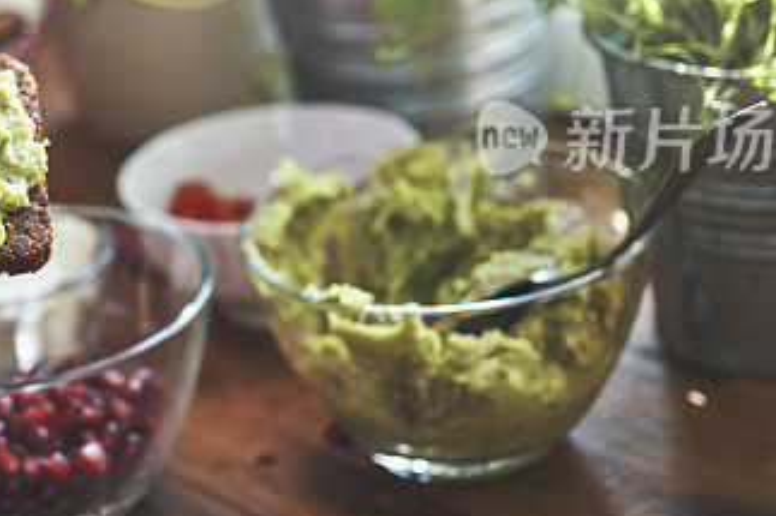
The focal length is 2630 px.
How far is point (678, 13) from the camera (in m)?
0.768
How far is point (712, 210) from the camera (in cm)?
77.3
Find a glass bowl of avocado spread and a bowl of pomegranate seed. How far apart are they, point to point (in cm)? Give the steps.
Glass bowl of avocado spread: at (424, 291), depth ≈ 81.3 cm
Bowl of pomegranate seed: at (25, 385), depth ≈ 74.9 cm
Difference across the image ≈ 12.5 cm
Depth difference = 81.3 − 74.9 = 6.4 cm
Distance = √(difference across the image² + depth difference²) = √(12.5² + 6.4²) = 14.0 cm
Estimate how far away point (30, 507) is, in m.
0.760
